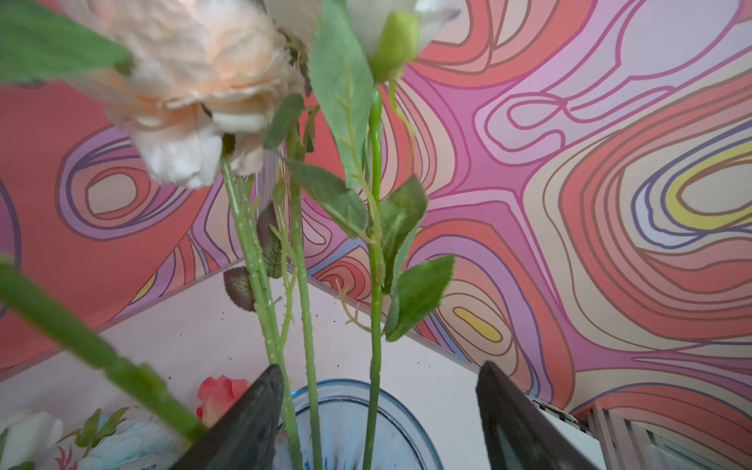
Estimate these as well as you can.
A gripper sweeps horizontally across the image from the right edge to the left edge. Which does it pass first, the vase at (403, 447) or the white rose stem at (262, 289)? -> the vase
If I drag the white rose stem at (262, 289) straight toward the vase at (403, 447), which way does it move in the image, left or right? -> right
